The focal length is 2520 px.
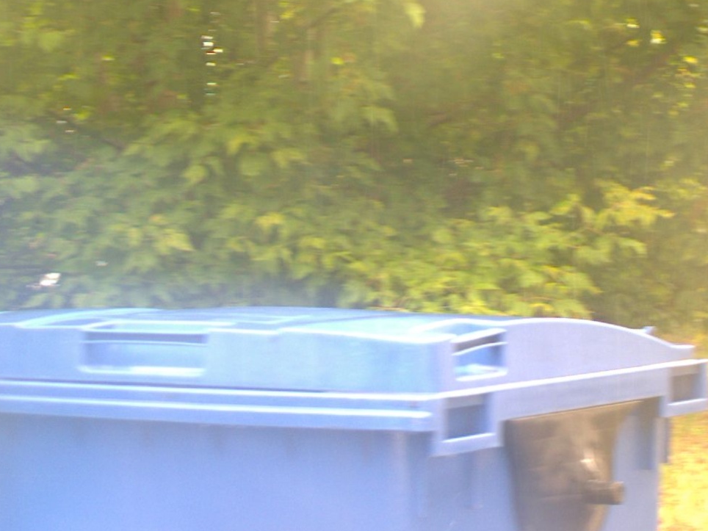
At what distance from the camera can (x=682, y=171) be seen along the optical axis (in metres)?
10.2

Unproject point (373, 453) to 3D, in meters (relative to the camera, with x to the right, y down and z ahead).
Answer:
(0.03, 0.30, 4.00)

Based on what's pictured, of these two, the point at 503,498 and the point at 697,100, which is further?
the point at 697,100

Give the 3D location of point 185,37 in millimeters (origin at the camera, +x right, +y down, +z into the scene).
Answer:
(-611, -821, 9104)

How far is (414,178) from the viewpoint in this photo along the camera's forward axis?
32.8ft

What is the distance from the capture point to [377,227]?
904 cm

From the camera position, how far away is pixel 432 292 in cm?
851

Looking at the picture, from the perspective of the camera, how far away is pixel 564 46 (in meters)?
9.52

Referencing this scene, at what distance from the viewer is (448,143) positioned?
990cm

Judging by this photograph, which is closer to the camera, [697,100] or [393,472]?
[393,472]

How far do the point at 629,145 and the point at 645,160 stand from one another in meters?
0.53

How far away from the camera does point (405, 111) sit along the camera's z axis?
32.7ft

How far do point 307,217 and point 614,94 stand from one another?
78.6 inches

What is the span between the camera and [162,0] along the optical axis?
30.4 feet

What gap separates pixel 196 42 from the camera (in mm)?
9151

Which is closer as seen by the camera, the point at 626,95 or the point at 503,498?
the point at 503,498

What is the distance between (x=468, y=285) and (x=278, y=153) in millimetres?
825

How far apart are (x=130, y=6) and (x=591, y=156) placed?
206 cm

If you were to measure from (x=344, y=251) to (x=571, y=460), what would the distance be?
4471mm

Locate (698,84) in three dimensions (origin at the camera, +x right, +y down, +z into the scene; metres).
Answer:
(1.38, -0.72, 10.16)

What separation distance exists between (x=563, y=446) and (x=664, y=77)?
20.4 ft
